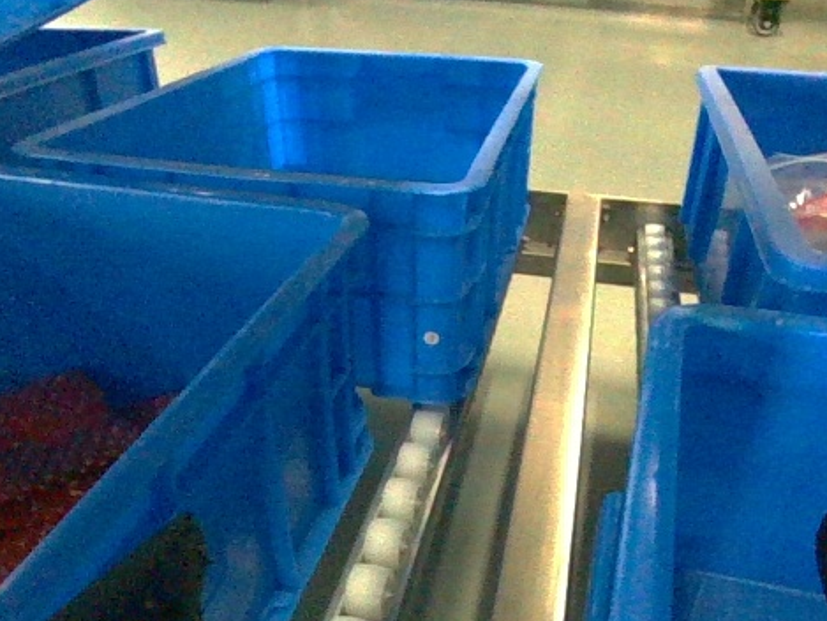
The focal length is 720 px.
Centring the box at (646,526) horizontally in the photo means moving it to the left.
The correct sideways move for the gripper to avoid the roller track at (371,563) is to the right.
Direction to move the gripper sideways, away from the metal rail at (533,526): left.
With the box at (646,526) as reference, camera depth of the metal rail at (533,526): farther.
